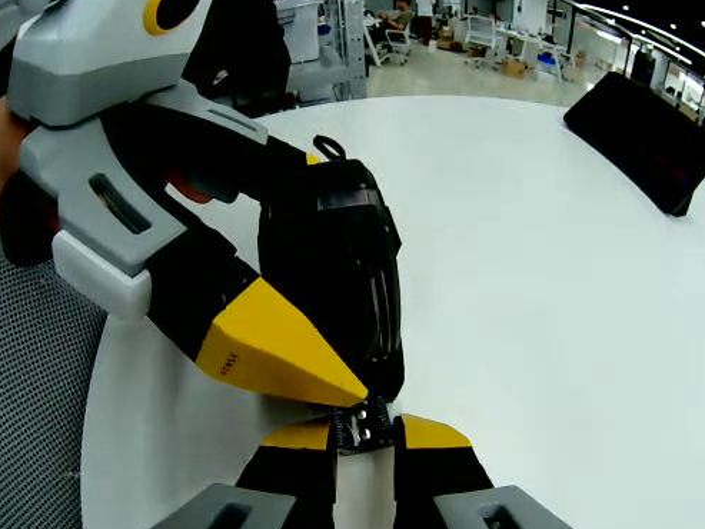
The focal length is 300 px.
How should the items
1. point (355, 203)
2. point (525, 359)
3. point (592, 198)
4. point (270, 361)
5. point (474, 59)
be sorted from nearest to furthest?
point (270, 361)
point (355, 203)
point (525, 359)
point (592, 198)
point (474, 59)

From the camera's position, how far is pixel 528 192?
23.7 cm

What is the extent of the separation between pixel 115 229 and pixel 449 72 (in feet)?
12.926

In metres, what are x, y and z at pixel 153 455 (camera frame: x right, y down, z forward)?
(-0.114, 0.107, 0.118)

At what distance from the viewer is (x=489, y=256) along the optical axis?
192 mm

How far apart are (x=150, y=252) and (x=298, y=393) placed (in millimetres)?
60

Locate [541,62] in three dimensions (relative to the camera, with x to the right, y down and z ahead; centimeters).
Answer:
(262.5, -290.0, 295.7)

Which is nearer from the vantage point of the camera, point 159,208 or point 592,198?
point 159,208

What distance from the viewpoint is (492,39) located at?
9.870ft

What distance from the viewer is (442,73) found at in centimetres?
294.9

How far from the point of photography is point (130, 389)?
0.146 meters

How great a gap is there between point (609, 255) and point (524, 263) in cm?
8.9

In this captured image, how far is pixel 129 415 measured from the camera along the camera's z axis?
13.4 centimetres

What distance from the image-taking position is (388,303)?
105 mm

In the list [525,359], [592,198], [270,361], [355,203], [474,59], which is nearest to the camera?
[270,361]

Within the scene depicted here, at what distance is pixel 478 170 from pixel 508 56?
4366 mm

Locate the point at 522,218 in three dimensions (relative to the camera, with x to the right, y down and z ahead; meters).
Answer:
(0.136, -0.038, 0.214)

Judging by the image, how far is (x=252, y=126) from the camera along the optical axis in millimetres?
153

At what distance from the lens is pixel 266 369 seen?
3.19 inches

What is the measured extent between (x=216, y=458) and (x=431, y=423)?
0.110 m

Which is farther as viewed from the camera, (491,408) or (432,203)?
(432,203)

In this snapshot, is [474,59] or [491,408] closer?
[491,408]

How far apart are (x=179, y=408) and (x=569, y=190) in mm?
360
